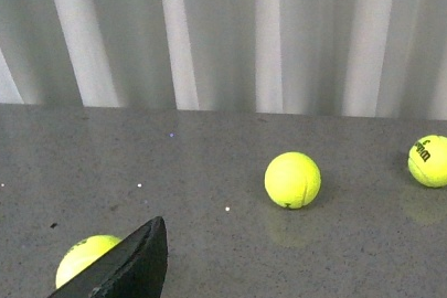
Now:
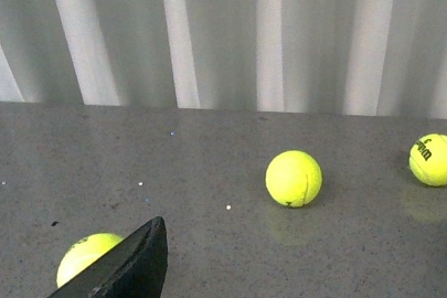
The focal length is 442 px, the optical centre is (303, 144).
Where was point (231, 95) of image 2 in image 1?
[230, 96]
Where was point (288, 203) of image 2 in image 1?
[287, 205]
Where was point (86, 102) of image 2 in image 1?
[85, 104]
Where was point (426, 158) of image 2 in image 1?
[425, 159]
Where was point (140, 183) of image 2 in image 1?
[139, 185]
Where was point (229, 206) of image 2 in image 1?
[227, 208]
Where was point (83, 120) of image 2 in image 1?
[82, 122]
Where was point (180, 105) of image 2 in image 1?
[179, 106]
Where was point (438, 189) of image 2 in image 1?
[437, 190]
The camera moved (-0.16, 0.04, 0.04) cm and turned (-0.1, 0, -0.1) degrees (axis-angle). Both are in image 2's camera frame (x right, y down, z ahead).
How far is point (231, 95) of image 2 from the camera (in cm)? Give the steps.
Same point in image 1: (230, 96)
Lens distortion: small
With the camera's turn undone = (230, 96) rotated by (0.1, 0, 0.1) degrees = (230, 95)
Parallax in x = 230 - 231 = -1 px, too small to triangulate
Depth by eye ≈ 75.0 cm
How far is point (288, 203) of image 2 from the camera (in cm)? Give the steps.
Same point in image 1: (287, 205)
Lens distortion: small
With the camera's turn undone = (287, 205) rotated by (0.1, 0, 0.1) degrees = (287, 204)
Parallax in x = 287 - 288 = -1 px, too small to triangulate
Depth by eye ≈ 52.1 cm
